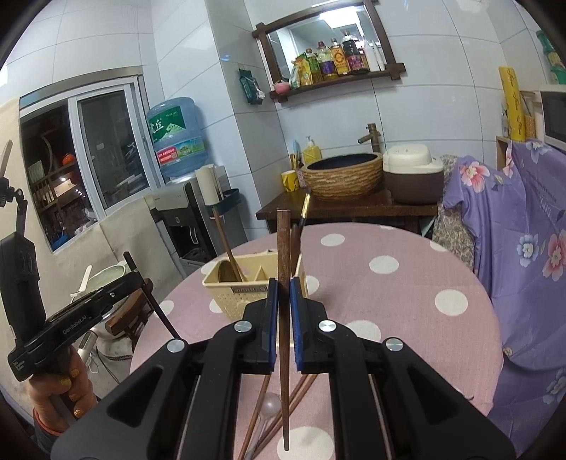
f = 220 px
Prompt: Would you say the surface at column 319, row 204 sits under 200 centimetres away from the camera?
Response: yep

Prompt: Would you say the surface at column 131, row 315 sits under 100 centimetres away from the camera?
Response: yep

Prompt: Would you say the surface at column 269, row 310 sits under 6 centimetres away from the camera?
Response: nope

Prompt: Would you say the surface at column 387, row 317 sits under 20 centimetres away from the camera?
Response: nope

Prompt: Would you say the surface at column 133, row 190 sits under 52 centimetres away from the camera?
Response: nope

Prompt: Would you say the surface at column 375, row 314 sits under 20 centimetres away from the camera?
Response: nope

